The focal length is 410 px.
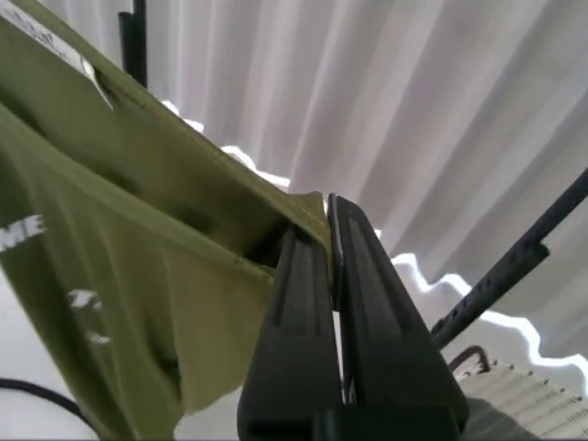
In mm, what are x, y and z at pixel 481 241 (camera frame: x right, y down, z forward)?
(589, 67, 1270)

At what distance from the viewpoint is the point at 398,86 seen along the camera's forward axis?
1150 millimetres

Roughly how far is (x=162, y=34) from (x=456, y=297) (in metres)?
1.436

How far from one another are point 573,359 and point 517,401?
728 millimetres

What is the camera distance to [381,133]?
1.256m

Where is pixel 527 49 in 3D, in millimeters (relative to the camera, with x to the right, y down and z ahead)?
(544, -399, 938)

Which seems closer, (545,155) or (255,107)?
(545,155)

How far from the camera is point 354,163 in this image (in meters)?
1.374

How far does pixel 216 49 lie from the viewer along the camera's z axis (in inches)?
54.26

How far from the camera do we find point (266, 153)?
1.557 metres

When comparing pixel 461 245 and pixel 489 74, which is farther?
pixel 461 245

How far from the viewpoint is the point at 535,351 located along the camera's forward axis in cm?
134.8

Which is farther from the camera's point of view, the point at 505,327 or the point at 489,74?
the point at 505,327

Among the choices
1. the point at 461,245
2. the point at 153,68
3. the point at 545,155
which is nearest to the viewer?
the point at 545,155

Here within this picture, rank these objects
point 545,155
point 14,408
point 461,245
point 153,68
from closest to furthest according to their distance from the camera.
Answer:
point 14,408, point 545,155, point 461,245, point 153,68

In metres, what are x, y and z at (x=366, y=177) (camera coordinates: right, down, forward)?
(0.242, -0.144, 1.369)

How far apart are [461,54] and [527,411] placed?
83.3 cm

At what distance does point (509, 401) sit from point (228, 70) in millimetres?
1269

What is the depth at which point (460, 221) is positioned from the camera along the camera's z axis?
1.258 meters

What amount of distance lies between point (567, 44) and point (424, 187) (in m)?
0.511

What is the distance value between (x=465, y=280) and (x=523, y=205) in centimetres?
36.5

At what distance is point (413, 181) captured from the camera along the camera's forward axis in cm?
128.7

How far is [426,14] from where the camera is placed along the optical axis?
1012 millimetres
